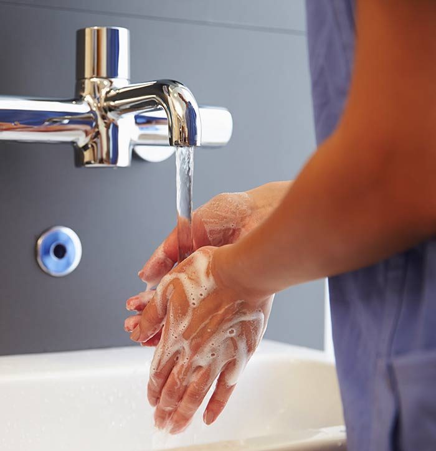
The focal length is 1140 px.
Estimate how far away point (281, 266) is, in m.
0.760
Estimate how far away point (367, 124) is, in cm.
69.9
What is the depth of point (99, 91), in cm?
108.6
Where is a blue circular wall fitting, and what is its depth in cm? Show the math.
Location: (58, 251)
Endpoints: (55, 276), (62, 226)
Size in the image = sqrt((62 - 55)^2 + (276 - 226)^2) = 50 px
Physical size ≈ 5.3 cm
Distance = focal length * physical size / size in the image = 1140 * 5.3 / 50 = 120.8 cm
